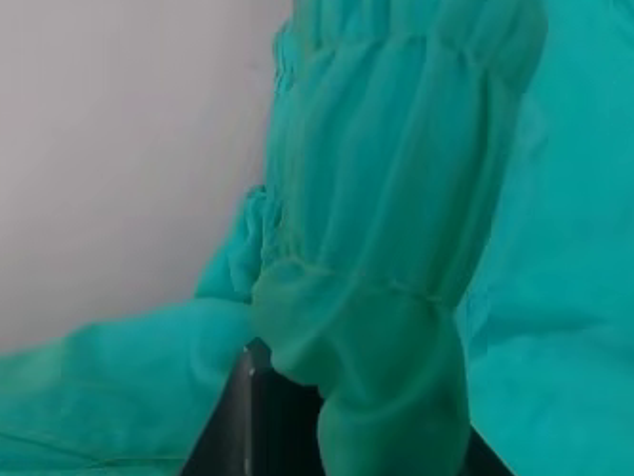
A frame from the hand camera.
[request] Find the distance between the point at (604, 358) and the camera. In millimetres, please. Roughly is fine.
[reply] Approx. 200 mm
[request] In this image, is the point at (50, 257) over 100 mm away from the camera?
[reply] Yes
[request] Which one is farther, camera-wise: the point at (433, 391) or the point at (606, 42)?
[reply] The point at (606, 42)
